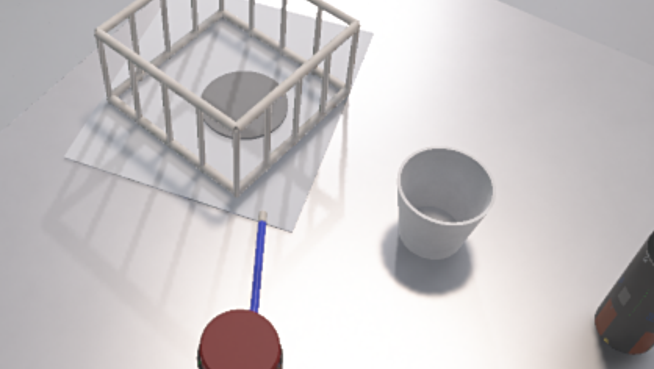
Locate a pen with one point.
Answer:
(258, 261)

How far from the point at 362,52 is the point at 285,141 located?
6.66 inches

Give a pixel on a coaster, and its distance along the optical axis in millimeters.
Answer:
(240,99), 911 millimeters

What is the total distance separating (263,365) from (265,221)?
21.2cm

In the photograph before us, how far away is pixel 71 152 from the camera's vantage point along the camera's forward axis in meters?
0.86

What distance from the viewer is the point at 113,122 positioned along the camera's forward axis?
34.77 inches

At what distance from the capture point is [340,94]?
0.92 metres

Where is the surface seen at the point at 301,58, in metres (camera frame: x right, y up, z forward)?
(-0.029, 0.143, 0.943)

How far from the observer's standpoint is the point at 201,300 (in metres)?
0.77

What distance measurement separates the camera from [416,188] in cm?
82.8

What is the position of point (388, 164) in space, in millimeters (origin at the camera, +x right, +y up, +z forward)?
(63, 21, 883)

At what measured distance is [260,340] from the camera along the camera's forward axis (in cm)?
64.3

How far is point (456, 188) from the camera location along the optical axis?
82.5cm

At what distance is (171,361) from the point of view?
28.97 inches
